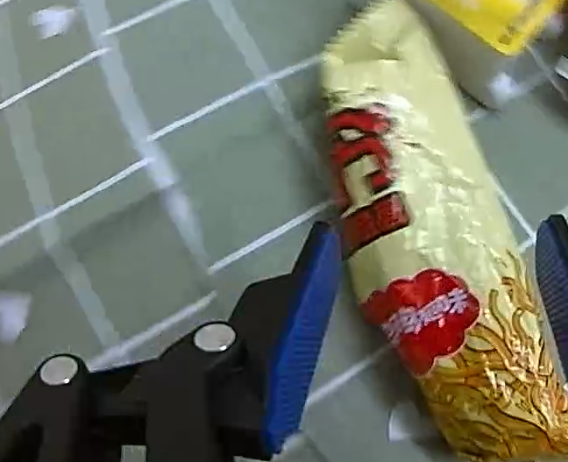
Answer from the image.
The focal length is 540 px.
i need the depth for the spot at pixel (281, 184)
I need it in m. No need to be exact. About 0.17 m.
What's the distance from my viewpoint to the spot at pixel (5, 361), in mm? It's roughly 156 mm from the lens.
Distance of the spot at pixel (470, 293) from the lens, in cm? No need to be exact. Close to 14 cm.
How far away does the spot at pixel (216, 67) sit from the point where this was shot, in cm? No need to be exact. About 18 cm.
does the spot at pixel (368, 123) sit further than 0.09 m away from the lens yep
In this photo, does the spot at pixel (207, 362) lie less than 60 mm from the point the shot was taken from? nope
